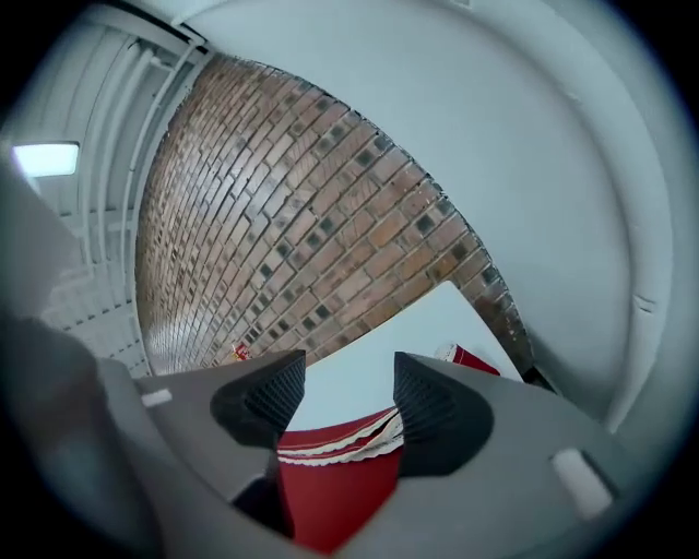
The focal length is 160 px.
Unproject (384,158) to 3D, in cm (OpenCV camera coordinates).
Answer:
(9.4, -31.3, 38.6)

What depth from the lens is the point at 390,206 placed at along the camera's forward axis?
0.42m

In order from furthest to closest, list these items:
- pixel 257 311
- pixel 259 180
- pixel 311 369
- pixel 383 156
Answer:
pixel 257 311 → pixel 311 369 → pixel 259 180 → pixel 383 156

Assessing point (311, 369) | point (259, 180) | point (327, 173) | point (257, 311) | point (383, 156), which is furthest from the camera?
point (257, 311)

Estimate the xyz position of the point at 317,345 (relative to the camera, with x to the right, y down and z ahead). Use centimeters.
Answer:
(-12.3, 26.4, 58.6)

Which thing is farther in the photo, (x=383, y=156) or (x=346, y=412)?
(x=383, y=156)

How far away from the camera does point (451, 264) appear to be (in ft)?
1.38

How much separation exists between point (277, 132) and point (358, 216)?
0.40 metres

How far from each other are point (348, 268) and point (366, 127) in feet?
1.35

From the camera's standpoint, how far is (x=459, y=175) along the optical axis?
0.28 m

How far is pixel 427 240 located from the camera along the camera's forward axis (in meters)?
0.42

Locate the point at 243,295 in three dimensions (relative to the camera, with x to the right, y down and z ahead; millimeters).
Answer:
(-437, 82, 604)

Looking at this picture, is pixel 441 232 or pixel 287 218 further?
pixel 287 218

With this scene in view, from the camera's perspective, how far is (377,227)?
439 millimetres

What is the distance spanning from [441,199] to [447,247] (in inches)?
5.12

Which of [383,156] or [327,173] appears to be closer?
[383,156]

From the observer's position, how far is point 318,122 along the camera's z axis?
388mm

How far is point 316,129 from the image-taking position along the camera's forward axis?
1.296ft

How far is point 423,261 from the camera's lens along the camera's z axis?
436 mm

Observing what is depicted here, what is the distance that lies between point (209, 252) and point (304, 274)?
0.49 m

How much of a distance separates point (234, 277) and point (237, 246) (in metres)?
0.14

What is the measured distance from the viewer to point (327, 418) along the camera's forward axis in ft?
1.06

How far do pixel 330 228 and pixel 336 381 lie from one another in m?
0.42
